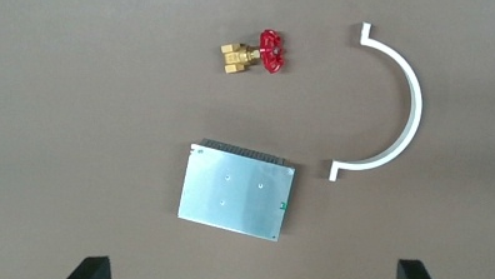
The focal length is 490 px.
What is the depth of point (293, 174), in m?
0.593
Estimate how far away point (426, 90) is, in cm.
60.3
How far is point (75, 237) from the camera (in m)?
0.662
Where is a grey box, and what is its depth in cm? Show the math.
Pixel: (236, 188)
Edges: (185, 176), (288, 202)
Apparent size = sqrt((288 - 185)^2 + (202 - 176)^2) = 106 px
Physical size ≈ 13.1 cm
Depth = focal length * physical size / apparent size = 490 * 13.1 / 106 = 60.6 cm
